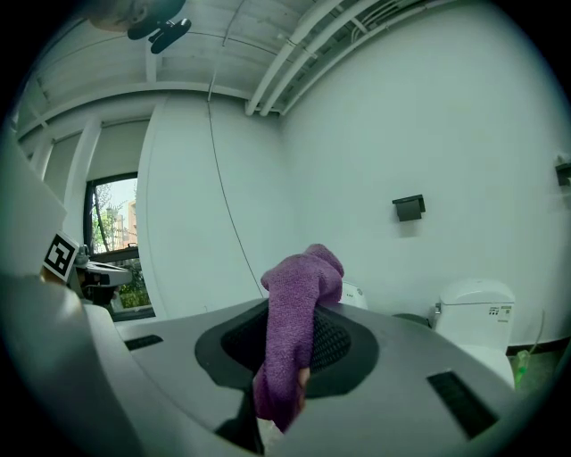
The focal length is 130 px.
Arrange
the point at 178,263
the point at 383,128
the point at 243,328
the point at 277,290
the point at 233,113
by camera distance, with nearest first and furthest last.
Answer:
the point at 243,328 → the point at 277,290 → the point at 383,128 → the point at 178,263 → the point at 233,113

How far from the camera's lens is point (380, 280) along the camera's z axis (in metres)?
0.887

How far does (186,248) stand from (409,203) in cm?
162.0

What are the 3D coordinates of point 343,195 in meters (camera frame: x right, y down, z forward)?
(0.488, -0.287, 1.079)

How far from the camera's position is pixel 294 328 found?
2.87 inches

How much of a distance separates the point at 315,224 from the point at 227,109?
1778 millimetres

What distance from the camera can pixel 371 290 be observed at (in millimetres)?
951

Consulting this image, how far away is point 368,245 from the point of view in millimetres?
957

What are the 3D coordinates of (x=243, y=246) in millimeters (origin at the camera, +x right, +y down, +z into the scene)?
(-410, 163, 1233)

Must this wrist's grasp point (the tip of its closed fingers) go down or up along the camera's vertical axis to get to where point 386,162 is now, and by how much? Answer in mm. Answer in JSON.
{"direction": "up", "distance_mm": 515}

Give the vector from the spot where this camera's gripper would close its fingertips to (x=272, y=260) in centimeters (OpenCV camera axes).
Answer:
(-13.9, 26.7, 127.5)

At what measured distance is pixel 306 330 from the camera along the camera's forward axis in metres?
0.074

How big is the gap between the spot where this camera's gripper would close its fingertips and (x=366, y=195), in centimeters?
106.3

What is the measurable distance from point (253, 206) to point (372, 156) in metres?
1.135

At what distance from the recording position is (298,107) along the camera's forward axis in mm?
1311

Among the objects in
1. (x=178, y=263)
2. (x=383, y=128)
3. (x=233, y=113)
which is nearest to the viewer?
(x=383, y=128)

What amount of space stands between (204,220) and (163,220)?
35.4cm

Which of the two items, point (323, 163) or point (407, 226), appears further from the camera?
point (323, 163)

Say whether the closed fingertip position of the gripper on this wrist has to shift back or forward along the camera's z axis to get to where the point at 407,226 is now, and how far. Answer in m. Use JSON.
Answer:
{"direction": "forward", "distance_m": 0.603}

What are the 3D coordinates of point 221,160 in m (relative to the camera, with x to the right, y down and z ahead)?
(-0.656, -0.702, 1.199)

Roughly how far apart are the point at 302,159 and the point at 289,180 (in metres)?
0.318

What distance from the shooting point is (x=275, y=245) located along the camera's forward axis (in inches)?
55.84

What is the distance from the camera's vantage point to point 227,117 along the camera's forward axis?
1.260 metres

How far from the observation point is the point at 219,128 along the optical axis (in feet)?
3.929

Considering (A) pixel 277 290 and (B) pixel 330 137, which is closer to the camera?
(A) pixel 277 290

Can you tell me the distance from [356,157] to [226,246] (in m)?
1.338

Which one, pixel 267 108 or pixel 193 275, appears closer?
pixel 193 275
